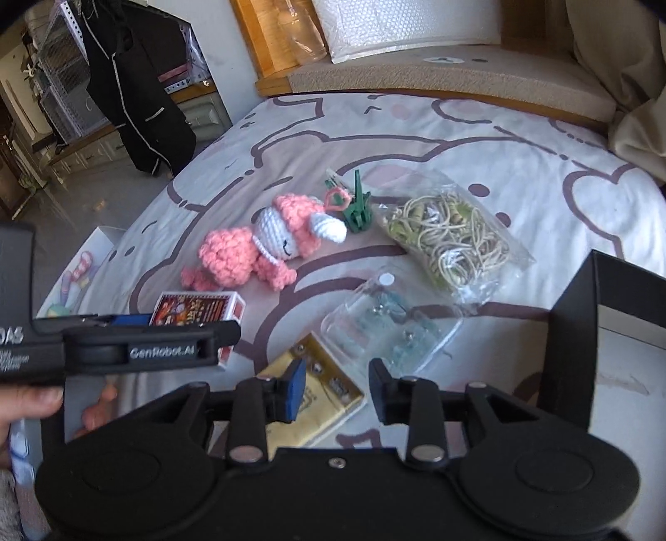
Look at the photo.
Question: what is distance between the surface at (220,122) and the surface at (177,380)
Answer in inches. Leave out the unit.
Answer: 29

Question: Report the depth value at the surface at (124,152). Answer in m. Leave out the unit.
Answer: 1.00

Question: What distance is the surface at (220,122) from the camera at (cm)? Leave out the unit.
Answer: 71

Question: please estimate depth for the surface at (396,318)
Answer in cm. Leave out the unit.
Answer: 21

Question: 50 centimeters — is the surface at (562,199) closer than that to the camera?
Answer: yes

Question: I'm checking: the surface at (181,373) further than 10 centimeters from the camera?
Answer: yes

